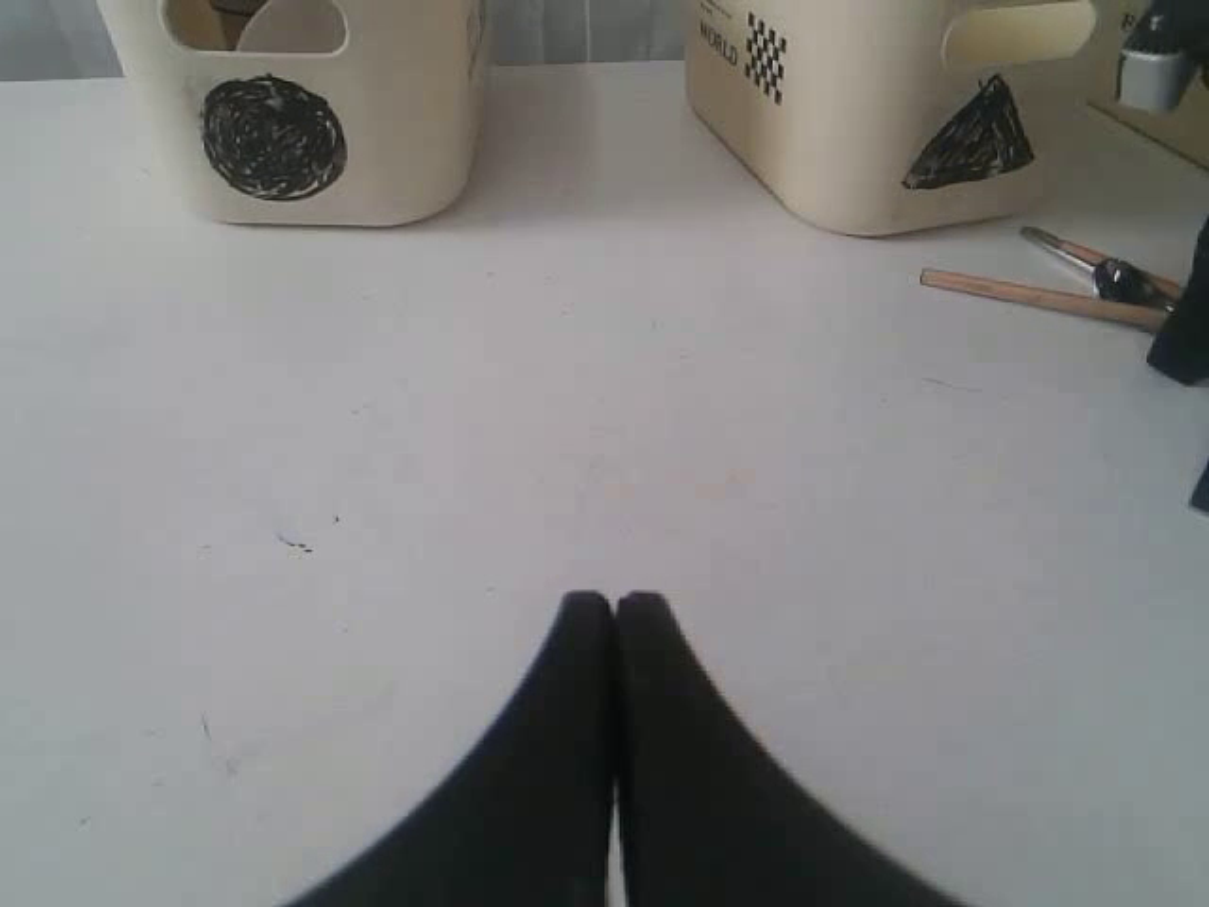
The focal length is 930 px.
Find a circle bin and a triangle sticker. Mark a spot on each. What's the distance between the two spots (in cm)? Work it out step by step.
Circle bin: at (380, 112), depth ≈ 43.6 cm
Triangle sticker: at (970, 135), depth ≈ 45.0 cm
Difference in the image plane ≈ 28.0 cm
Depth difference = 45.0 - 43.6 = 1.4 cm
Straight-line distance = sqrt(difference in the image plane^2 + depth difference^2) = sqrt(28.0^2 + 1.4^2) = 28.0 cm
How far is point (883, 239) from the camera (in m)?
0.488
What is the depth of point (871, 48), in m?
0.414
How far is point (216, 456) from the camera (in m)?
0.343
